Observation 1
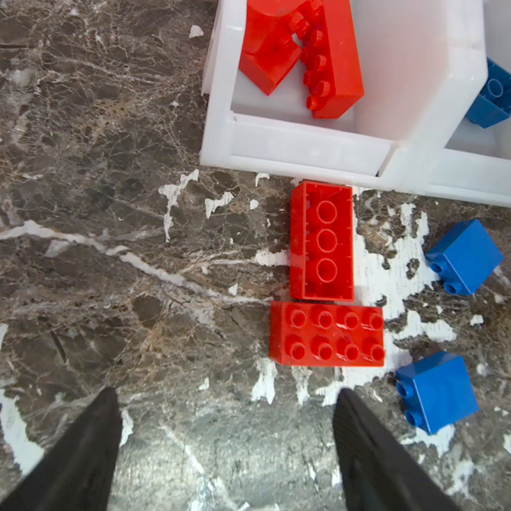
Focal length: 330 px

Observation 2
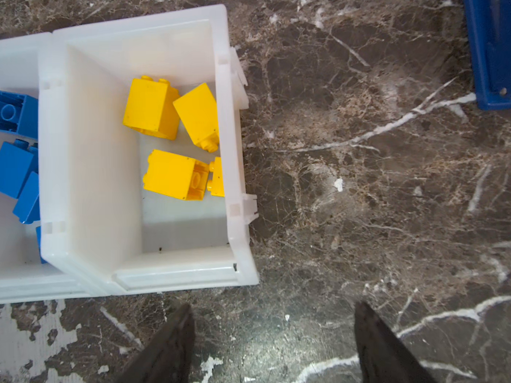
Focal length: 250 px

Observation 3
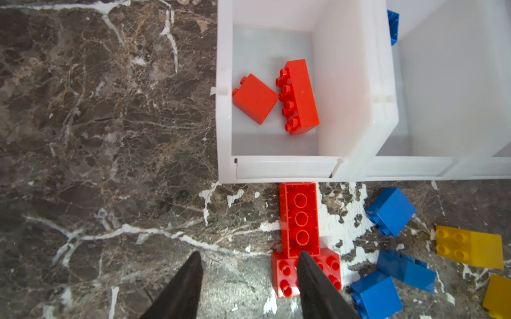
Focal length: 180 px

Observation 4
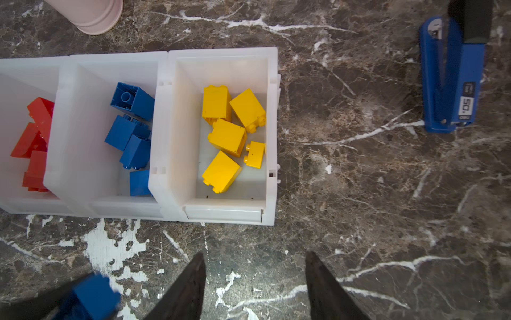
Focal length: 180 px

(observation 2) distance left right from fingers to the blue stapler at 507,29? 18 centimeters to the right
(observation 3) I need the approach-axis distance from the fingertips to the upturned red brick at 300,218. 7 centimeters
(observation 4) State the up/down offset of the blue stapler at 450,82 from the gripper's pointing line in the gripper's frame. 7 centimeters up
